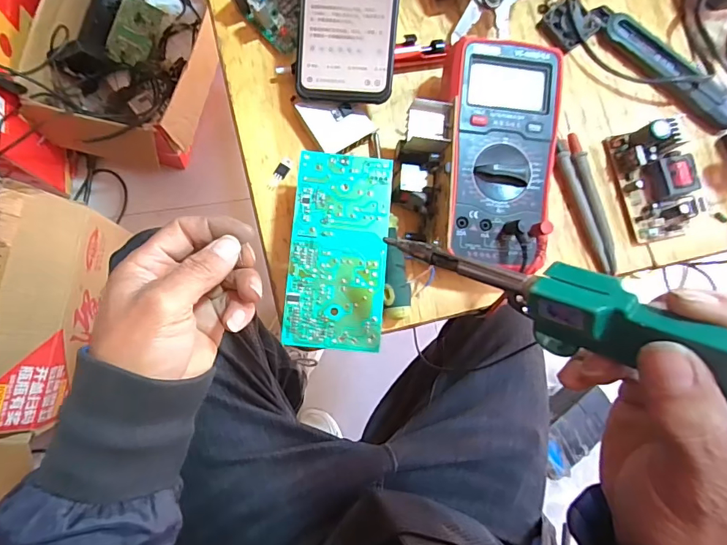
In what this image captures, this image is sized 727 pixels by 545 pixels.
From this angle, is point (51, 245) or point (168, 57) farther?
point (168, 57)

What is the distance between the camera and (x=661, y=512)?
0.682 feet

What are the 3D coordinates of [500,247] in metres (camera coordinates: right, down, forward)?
(0.106, -0.019, 0.365)

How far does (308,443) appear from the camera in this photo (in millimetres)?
458

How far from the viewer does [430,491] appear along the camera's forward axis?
0.518 meters

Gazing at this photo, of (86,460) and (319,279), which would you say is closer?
(86,460)

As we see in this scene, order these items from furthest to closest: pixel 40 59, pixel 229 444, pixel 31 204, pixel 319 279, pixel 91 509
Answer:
pixel 40 59, pixel 31 204, pixel 229 444, pixel 319 279, pixel 91 509

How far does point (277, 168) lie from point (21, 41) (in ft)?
2.187

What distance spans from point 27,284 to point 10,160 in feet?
0.965

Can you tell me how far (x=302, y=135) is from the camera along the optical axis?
38.5cm

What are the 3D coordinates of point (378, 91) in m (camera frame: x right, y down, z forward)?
(0.011, -0.146, 0.366)

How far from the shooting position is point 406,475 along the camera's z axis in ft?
1.718

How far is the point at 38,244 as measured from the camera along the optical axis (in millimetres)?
541

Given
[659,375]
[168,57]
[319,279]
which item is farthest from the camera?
[168,57]

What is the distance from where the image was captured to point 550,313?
21.9cm

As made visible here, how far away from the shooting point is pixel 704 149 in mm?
447

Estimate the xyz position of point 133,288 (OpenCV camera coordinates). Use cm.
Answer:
(-13.4, 0.9, 25.0)

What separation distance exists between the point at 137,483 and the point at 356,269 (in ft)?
0.639

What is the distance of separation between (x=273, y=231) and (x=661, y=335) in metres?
0.271

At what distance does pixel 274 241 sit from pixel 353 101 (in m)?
0.132

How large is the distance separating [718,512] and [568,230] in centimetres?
26.5

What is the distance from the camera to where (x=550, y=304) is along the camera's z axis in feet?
0.713

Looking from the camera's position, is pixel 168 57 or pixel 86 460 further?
pixel 168 57
